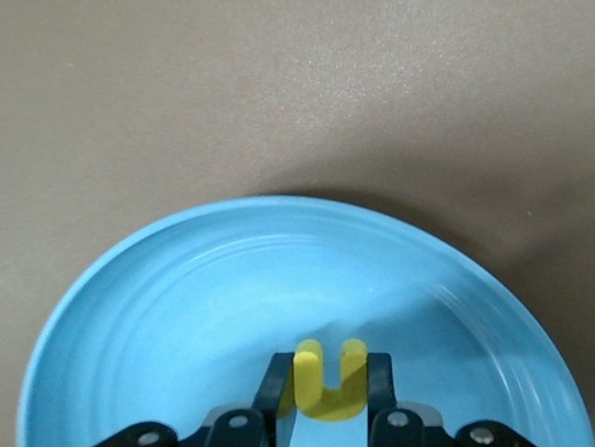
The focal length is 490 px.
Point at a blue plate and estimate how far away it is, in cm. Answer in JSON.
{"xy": [166, 333], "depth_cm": 18.1}
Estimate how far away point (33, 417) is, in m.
0.172
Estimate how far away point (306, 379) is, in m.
0.148
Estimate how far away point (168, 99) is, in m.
0.174
